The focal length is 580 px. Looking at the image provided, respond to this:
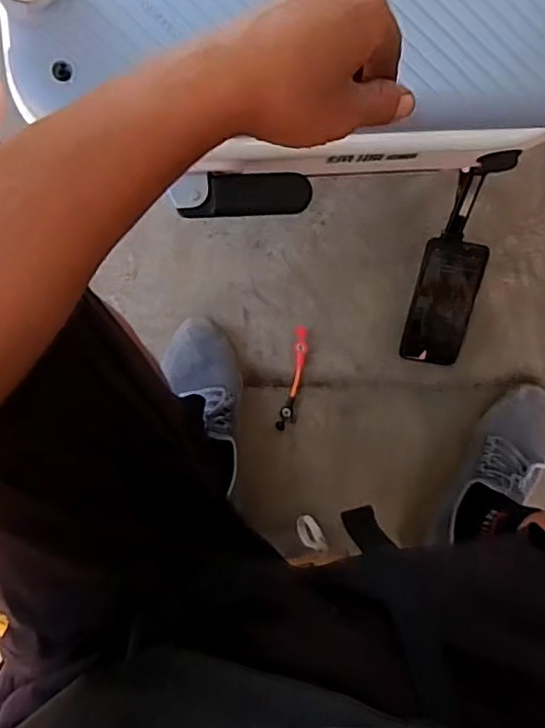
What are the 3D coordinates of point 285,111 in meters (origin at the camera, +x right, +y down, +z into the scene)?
(0.006, -0.120, 0.278)

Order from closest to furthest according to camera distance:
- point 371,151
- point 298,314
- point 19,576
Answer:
point 19,576
point 371,151
point 298,314

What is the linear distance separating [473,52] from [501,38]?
0.030m

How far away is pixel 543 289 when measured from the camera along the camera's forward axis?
2.734 feet

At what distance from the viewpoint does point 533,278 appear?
2.732ft

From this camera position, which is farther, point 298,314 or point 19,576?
point 298,314

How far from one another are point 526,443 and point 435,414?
119 millimetres

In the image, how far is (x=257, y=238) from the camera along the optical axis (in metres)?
0.810

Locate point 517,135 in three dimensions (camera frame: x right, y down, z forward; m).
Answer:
(0.237, -0.220, 0.564)

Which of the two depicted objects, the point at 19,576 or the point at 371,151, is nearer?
the point at 19,576

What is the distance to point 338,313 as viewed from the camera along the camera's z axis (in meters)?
0.805

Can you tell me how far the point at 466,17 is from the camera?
50.6cm

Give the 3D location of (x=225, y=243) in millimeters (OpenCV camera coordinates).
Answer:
(-66, -169, 819)

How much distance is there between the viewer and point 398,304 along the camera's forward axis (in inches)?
32.20

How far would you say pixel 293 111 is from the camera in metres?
0.280

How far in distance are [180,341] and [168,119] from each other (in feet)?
1.641

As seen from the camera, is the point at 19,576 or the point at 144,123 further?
the point at 19,576

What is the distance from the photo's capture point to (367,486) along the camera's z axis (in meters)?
0.780

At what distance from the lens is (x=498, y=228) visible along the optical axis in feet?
2.726

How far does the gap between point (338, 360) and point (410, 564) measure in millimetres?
361

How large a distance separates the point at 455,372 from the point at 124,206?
0.621 m

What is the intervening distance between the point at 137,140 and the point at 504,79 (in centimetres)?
38.2

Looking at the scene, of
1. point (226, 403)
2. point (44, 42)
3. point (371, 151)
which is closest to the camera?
point (44, 42)
